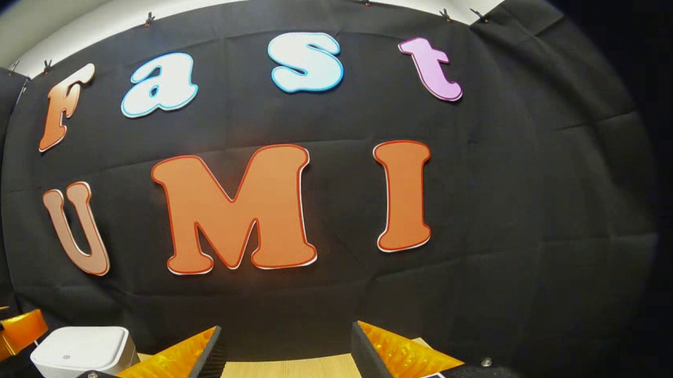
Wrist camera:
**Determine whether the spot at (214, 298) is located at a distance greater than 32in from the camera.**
No

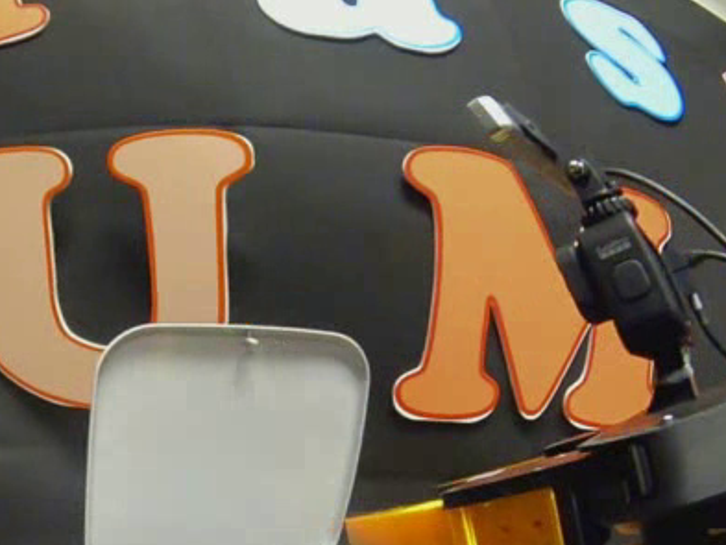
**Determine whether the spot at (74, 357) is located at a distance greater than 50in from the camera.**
No

